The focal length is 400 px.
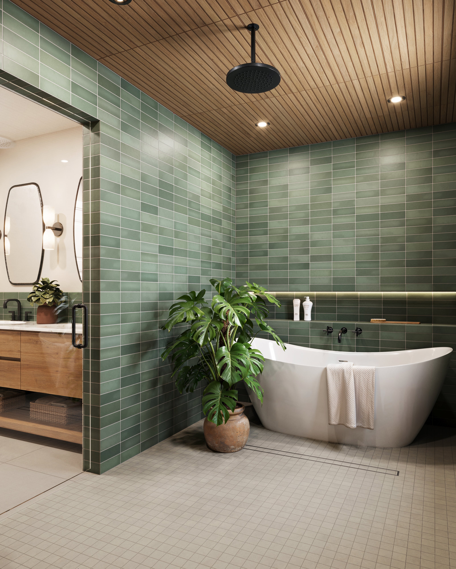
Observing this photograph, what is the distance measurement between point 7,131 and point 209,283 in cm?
224

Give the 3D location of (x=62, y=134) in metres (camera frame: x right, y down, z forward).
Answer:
(-1.10, -1.00, 2.63)

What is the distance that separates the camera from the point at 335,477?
8.50ft

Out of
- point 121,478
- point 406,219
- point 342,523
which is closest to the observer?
point 342,523

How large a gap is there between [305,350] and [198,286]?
3.97 ft

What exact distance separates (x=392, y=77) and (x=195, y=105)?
1.53 metres

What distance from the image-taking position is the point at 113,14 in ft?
7.11

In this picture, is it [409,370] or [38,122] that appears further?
[409,370]

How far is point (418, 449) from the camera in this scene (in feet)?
9.91

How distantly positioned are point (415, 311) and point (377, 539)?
2407 millimetres

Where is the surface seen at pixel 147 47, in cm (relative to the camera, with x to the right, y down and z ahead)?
(-50, -149, 248)

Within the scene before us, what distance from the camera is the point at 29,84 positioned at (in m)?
2.15

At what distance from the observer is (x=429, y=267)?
12.4ft

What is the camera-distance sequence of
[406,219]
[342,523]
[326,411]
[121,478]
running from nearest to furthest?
[342,523] < [121,478] < [326,411] < [406,219]

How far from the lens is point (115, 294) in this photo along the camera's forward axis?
8.92ft

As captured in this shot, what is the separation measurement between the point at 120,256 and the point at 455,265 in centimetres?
301

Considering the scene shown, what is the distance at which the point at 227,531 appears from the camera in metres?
2.00

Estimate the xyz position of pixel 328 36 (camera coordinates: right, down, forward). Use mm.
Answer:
(614, -1513, 2410)

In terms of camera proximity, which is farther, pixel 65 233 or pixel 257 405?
pixel 257 405

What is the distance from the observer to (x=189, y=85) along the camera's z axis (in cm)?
298

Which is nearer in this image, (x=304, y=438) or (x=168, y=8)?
(x=168, y=8)

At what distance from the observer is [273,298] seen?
3305 millimetres

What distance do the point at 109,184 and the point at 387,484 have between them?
2.67 meters
